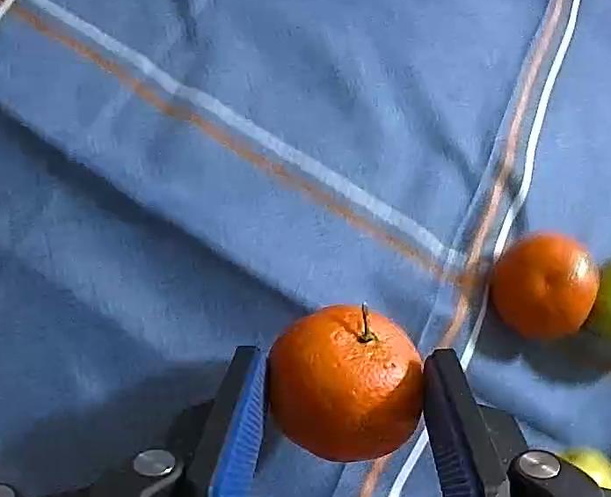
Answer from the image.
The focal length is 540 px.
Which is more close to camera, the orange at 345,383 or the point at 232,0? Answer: That's the orange at 345,383.
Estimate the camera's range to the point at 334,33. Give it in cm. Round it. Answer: The depth is 18 cm.
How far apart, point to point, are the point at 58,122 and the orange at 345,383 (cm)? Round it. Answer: approx 12 cm
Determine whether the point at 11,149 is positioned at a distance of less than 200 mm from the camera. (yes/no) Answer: yes
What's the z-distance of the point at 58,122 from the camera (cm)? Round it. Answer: About 15 cm.
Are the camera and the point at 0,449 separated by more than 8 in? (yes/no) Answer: no
